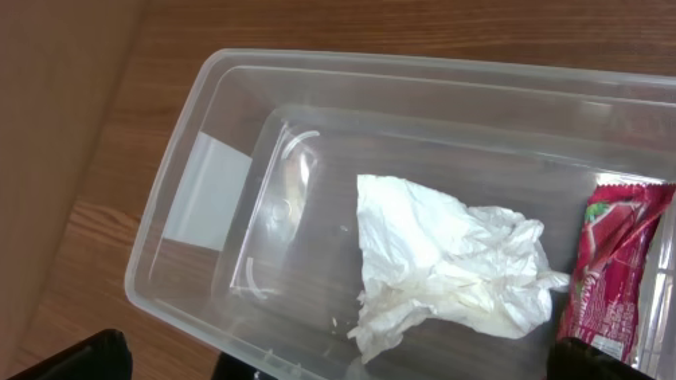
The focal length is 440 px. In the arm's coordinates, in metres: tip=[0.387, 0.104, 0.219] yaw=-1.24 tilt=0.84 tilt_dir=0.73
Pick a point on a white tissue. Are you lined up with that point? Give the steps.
White tissue: pixel (454, 267)
Spot straight below the gripper: (470, 342)
Offset right in the picture ≈ -0.001 m
Offset up in the picture ≈ 0.045 m
Picture right, in the arm's axes = (cos(yaw), sin(yaw)) = (cos(-1.24), sin(-1.24)) = (0.325, -0.946)
Picture up, in the arm's axes = (-sin(yaw), cos(yaw)) = (0.946, 0.325)
Move = offset right × picture right + offset up × picture up = -0.001 × (0.325, -0.946) + 0.045 × (0.946, 0.325) = (0.042, 0.016) m
Target = tip + move = (0.387, 0.104) + (0.042, 0.016) = (0.429, 0.120) m
Distance to move = √(0.042² + 0.016²) = 0.045 m
Lined up (within 0.02 m)? 0.045 ≥ 0.02, so no
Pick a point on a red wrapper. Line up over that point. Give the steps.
Red wrapper: pixel (625, 210)
Spot straight below the gripper: (470, 342)
Offset right in the picture ≈ 0.097 m
Offset up in the picture ≈ 0.076 m
Picture right, in the arm's axes = (cos(yaw), sin(yaw)) = (cos(-1.24), sin(-1.24)) = (0.325, -0.946)
Picture up, in the arm's axes = (-sin(yaw), cos(yaw)) = (0.946, 0.325)
Move = offset right × picture right + offset up × picture up = 0.097 × (0.325, -0.946) + 0.076 × (0.946, 0.325) = (0.103, -0.067) m
Target = tip + move = (0.387, 0.104) + (0.103, -0.067) = (0.490, 0.037) m
Distance to move = √(0.103² + (-0.067)²) = 0.123 m
Lined up before moving (within 0.02 m)? 0.123 ≥ 0.02, so no
